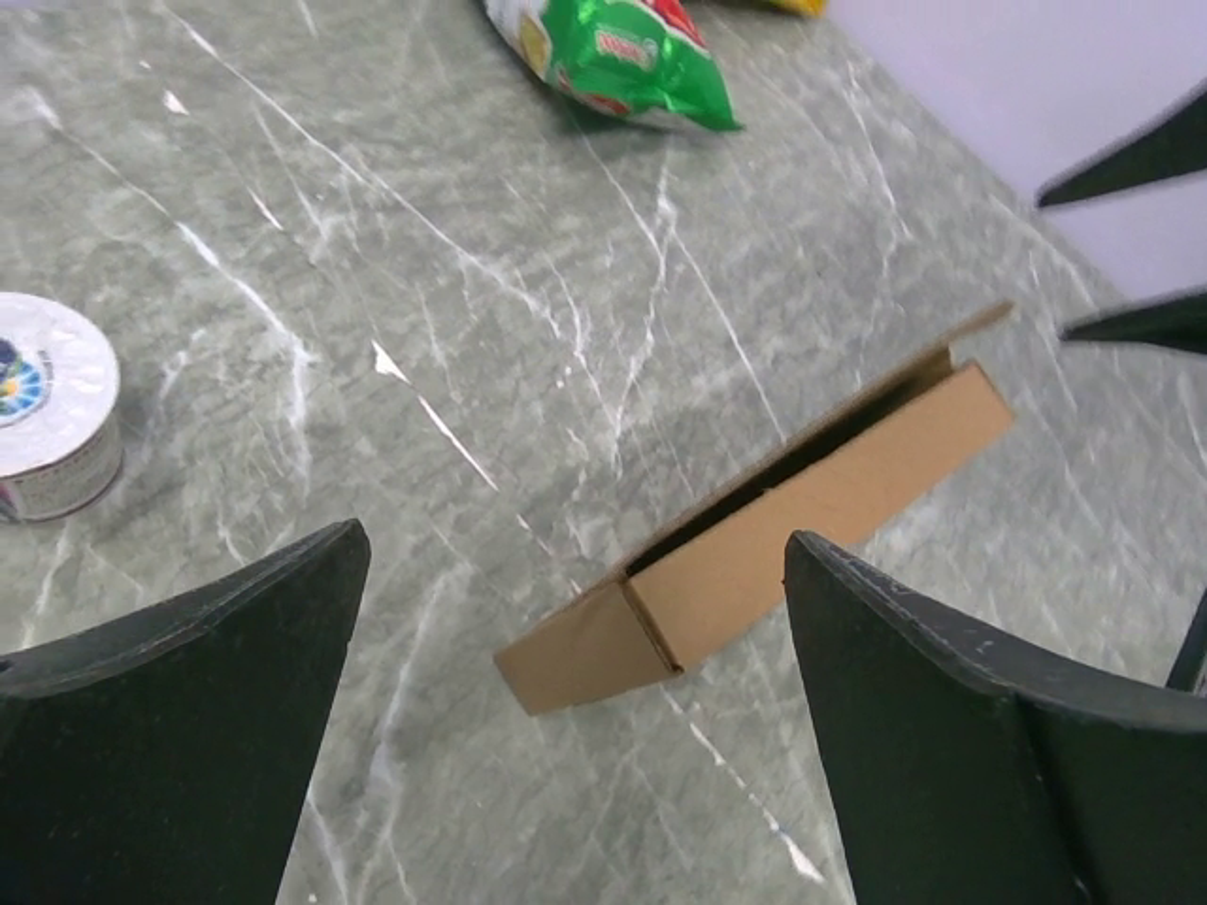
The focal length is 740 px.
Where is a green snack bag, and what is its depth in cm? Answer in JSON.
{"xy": [630, 57], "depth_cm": 43.4}
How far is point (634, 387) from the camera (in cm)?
41.3
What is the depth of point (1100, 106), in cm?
63.1
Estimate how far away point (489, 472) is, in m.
0.36
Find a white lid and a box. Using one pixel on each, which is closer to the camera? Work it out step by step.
White lid: at (57, 400), depth ~ 24.6 cm
Box: at (706, 575), depth ~ 21.7 cm
Comparison: 21.7 < 24.6
Answer: box
